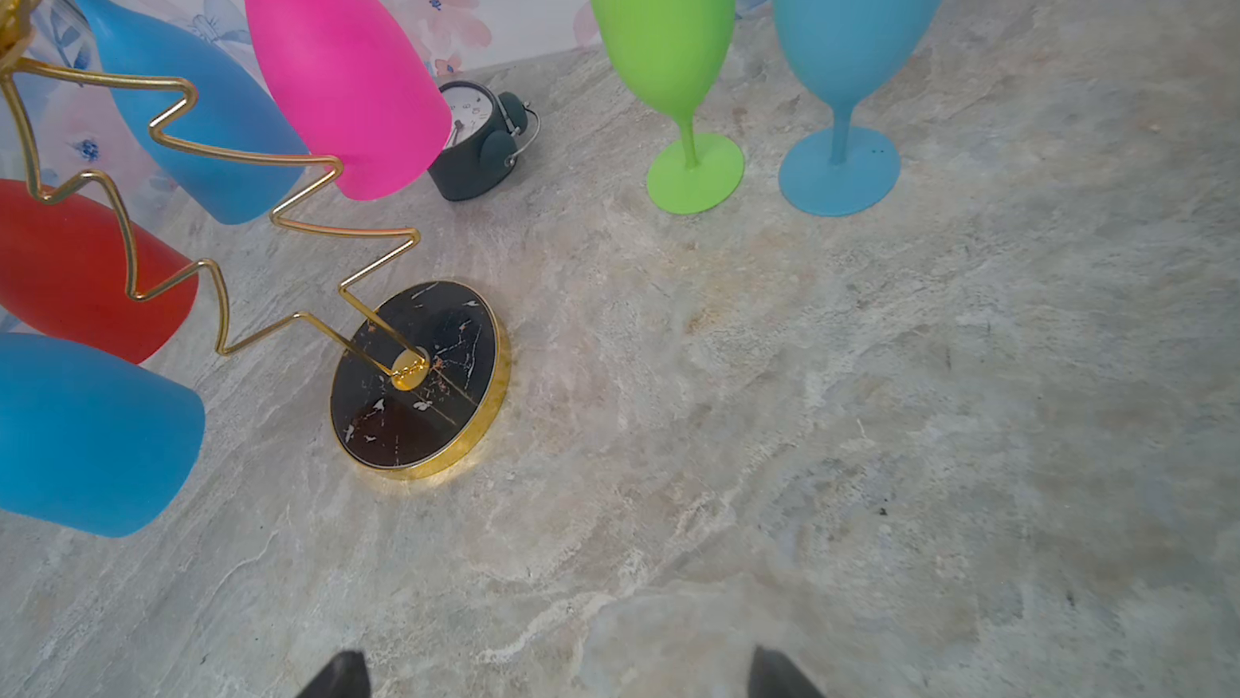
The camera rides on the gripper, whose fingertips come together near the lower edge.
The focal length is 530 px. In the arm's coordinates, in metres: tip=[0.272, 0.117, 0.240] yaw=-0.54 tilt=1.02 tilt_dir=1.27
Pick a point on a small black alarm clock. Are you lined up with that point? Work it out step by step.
Small black alarm clock: at (483, 140)
Where the gripper would land if it went straight down: (701, 686)
Error right in the picture ≈ -0.127 m
Error up in the picture ≈ 0.385 m
Picture right, in the arm's axes = (cos(yaw), sin(yaw)) = (cos(-0.54), sin(-0.54)) = (0.858, -0.514)
Picture up, in the arm's axes = (-sin(yaw), cos(yaw)) = (0.514, 0.858)
Move = error right * picture right + error up * picture up = -0.127 * (0.858, -0.514) + 0.385 * (0.514, 0.858) = (0.089, 0.396) m
New position = tip + move = (0.272, 0.117) + (0.089, 0.396) = (0.361, 0.513) m
Distance to move = sqrt(0.089^2 + 0.396^2) = 0.406 m
Lined up (within 0.02 m)? 0.406 >= 0.02, so no
